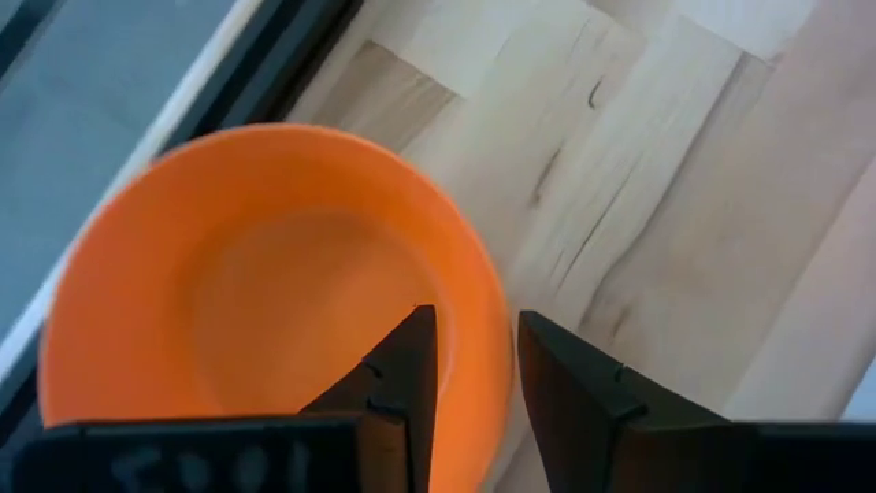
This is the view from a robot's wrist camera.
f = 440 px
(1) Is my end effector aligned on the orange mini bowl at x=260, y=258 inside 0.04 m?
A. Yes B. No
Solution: B. No
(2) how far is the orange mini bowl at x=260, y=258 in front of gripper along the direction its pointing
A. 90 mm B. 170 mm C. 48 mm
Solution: C. 48 mm
